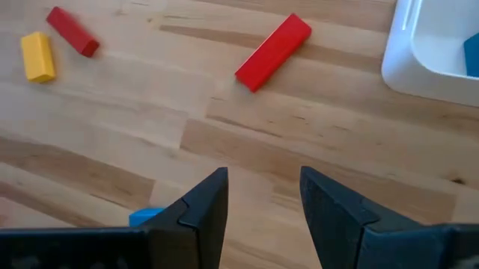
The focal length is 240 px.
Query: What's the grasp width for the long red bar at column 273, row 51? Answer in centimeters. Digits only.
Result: 3.1
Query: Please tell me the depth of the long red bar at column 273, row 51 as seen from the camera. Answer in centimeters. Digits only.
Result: 26.0
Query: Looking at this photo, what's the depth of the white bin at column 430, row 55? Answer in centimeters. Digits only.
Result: 24.4
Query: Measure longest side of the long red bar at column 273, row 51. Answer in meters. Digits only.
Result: 0.091
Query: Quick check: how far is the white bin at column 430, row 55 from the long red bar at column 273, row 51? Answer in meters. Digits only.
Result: 0.159
